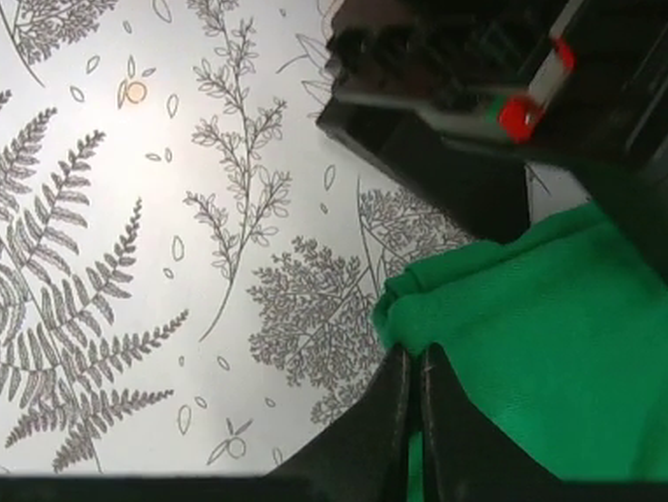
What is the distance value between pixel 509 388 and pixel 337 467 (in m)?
0.14

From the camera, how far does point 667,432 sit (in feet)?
0.69

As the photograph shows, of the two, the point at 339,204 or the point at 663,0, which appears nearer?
the point at 663,0

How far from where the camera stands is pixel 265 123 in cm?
25.3

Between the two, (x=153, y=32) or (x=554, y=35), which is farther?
(x=153, y=32)

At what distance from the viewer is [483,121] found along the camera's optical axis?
0.13 metres

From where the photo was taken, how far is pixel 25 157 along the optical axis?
0.862 ft

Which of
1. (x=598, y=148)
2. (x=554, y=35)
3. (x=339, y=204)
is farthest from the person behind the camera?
(x=339, y=204)

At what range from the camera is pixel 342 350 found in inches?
9.52

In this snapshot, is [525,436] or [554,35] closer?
[554,35]

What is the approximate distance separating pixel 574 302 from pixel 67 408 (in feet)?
0.58

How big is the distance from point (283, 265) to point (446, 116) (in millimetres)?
119

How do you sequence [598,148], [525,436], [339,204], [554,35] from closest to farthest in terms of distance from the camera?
[598,148], [554,35], [525,436], [339,204]

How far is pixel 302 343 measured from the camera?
244mm

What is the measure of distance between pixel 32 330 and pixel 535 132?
7.93 inches

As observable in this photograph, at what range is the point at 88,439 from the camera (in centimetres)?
25.1

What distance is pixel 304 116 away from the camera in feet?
0.82

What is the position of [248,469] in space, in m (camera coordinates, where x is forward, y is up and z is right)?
(0.242, -0.076, -0.029)

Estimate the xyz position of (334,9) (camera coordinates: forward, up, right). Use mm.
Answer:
(253, 87, 1)

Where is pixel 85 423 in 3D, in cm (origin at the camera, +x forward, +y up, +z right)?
(25.1, -6.1, -8.6)

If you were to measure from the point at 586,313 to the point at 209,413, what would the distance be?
0.437 feet

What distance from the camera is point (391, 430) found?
96 millimetres
